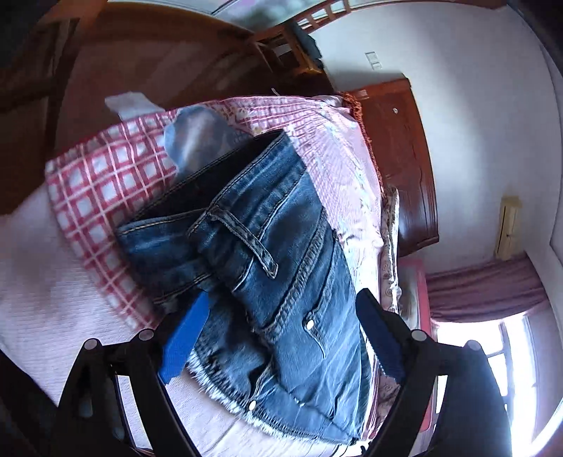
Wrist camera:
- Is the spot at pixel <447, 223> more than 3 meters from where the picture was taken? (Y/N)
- N.
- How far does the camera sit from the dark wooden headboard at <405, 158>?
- Approx. 1.58 meters.
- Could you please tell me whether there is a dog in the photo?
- No, there isn't.
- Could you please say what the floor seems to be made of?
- The floor seems to be made of dark brown wood or a wood-like material.
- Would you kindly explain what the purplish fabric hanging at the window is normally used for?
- It is a curtain, normally used to block light and give privacy.
